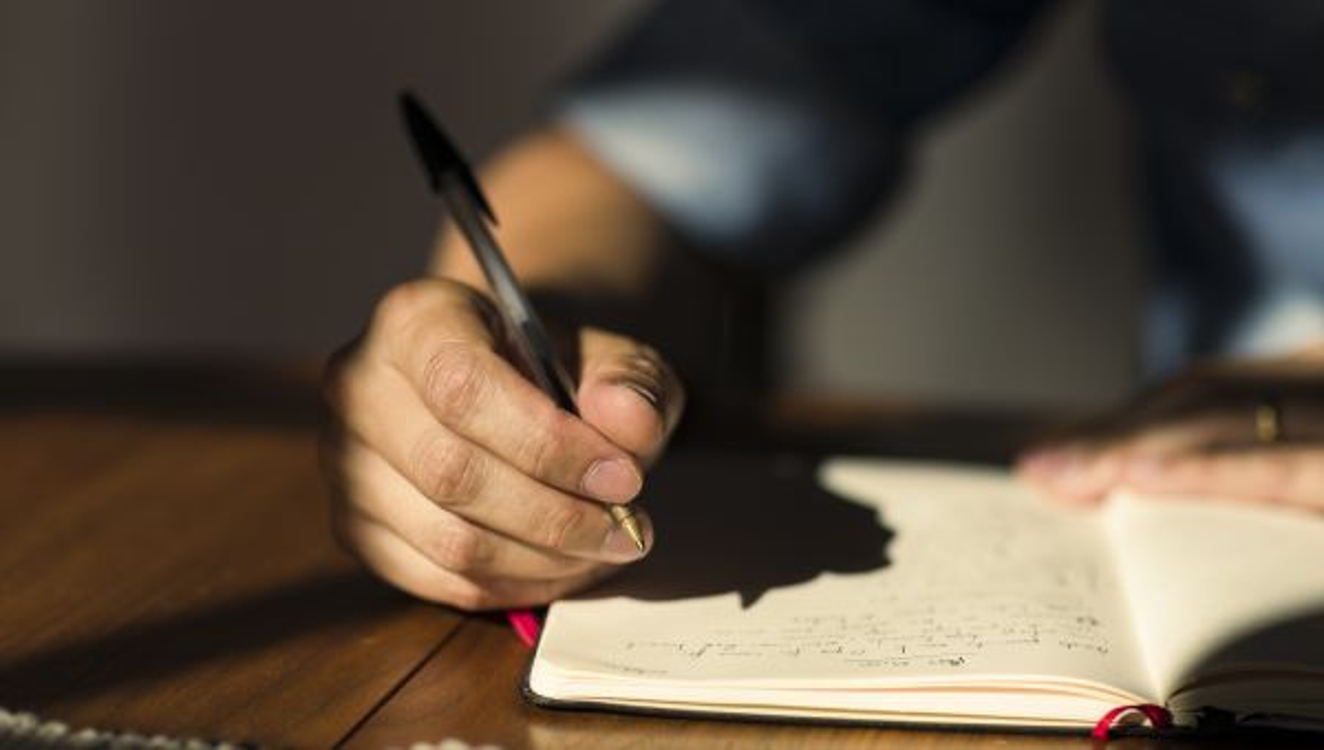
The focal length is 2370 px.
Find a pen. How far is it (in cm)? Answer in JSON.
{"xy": [497, 270], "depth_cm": 59.0}
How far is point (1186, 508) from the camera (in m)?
0.653
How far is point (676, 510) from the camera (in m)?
0.650
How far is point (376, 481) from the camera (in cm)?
58.0
